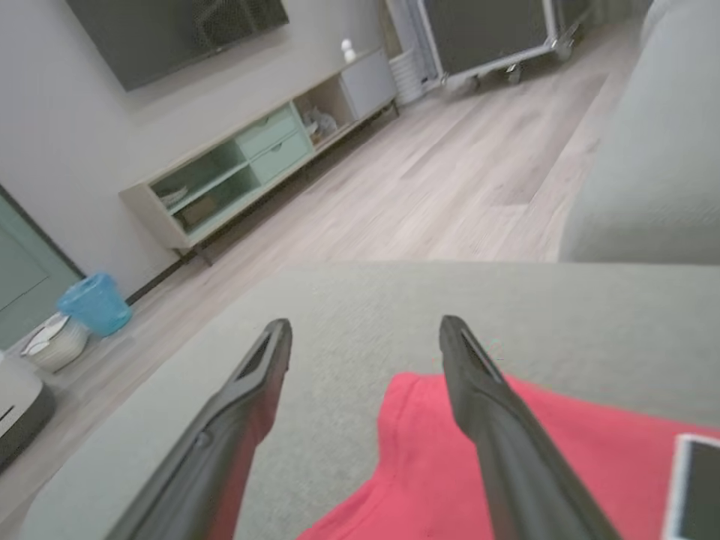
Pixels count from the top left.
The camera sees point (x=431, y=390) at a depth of 0.7 ft.
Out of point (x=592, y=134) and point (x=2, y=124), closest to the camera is point (x=592, y=134).
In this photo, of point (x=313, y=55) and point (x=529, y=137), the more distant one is point (x=313, y=55).
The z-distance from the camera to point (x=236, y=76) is 7.7 ft.
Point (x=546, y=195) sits 3.7 ft from the camera.
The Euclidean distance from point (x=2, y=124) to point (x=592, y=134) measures 7.9 ft.
